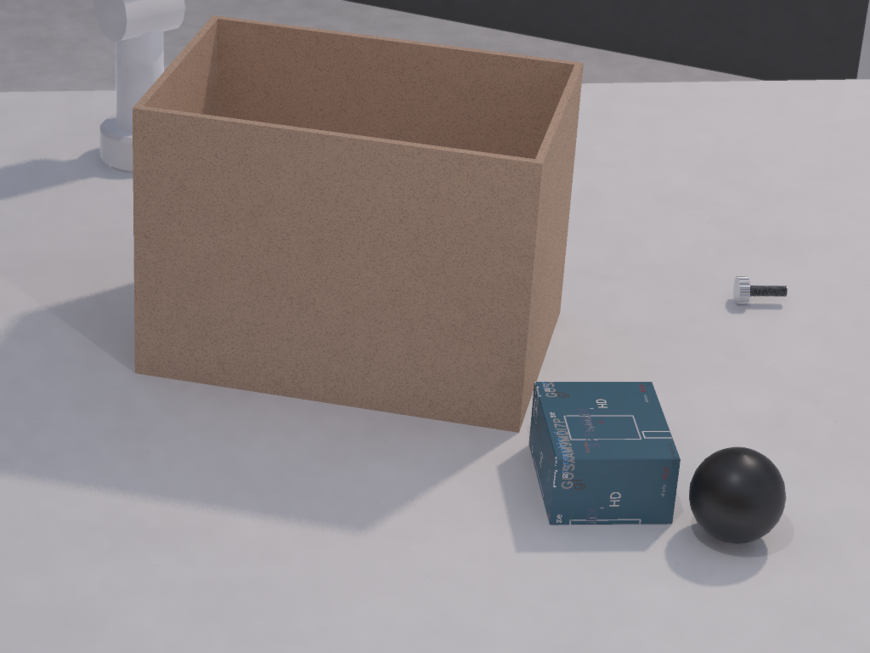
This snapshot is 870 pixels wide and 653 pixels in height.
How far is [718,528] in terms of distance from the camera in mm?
1511

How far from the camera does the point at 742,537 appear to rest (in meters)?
1.51

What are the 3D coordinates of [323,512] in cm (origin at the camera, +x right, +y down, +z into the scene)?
(-7.8, 13.0, 154.4)

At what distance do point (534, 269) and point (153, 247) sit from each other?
0.29 m

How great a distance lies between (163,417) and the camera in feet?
5.40

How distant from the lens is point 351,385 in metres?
1.66

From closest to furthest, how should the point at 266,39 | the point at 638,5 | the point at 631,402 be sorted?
1. the point at 631,402
2. the point at 266,39
3. the point at 638,5

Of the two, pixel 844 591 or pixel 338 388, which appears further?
pixel 338 388

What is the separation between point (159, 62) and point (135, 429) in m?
0.48

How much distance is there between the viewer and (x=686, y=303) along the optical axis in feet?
6.08

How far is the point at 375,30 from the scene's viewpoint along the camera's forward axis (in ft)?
14.29

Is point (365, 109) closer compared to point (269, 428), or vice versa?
point (269, 428)

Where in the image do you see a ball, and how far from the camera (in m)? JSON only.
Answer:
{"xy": [737, 495], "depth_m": 1.498}

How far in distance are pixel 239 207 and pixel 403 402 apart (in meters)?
0.19

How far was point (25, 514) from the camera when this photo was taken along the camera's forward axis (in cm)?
152.1

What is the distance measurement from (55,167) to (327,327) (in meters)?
0.48

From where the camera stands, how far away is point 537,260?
1.61 metres

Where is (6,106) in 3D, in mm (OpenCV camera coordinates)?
(-414, -212, 2135)
